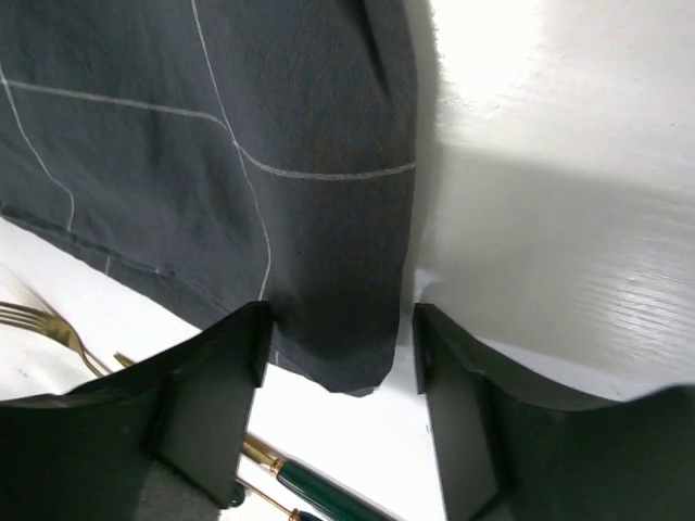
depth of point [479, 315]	13.3 cm.
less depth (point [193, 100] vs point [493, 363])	Point [493, 363].
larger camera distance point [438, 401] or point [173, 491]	Point [438, 401].
